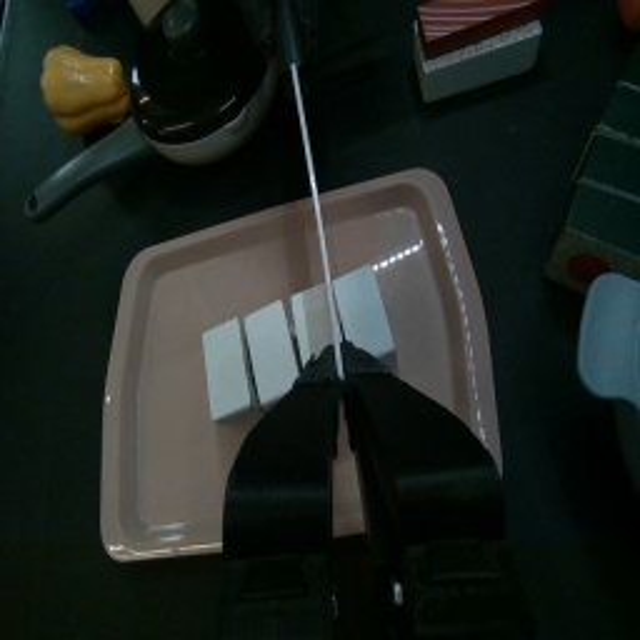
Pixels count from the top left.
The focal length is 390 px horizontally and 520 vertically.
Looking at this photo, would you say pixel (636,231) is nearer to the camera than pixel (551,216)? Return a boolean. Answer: True
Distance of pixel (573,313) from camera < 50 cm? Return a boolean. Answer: True
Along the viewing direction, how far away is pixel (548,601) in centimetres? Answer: 17.4 cm
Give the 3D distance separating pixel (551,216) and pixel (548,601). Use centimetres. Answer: 15.8 cm
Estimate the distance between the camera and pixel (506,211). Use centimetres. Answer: 24.1 cm
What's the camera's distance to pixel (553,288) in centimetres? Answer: 22.0 cm
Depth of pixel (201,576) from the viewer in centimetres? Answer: 21.1 cm
